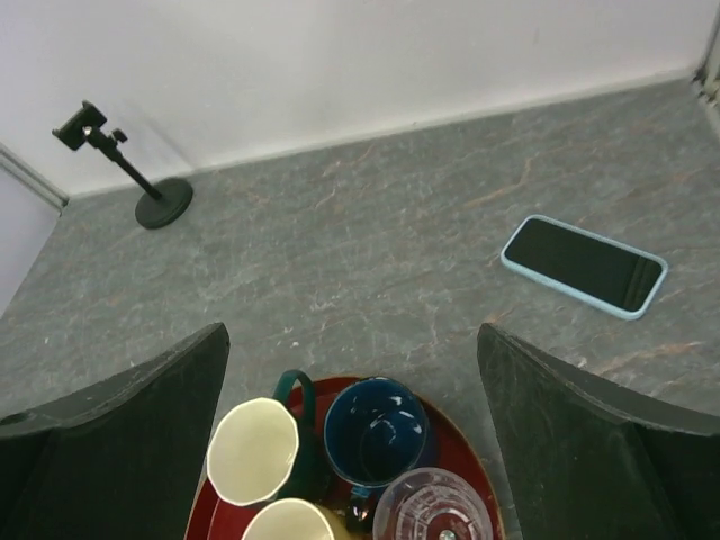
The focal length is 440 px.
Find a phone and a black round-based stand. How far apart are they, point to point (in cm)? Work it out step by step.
Phone: at (603, 272), depth ≈ 44.8 cm
Black round-based stand: at (153, 213), depth ≈ 76.3 cm
Offset across the image ≈ 61.7 cm
Depth offset = 76.3 − 44.8 = 31.5 cm
Total distance = √(offset across the image² + depth offset²) = √(61.7² + 31.5²) = 69.3 cm
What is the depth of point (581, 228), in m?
0.489
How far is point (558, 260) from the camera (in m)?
0.473
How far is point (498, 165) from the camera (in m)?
0.584
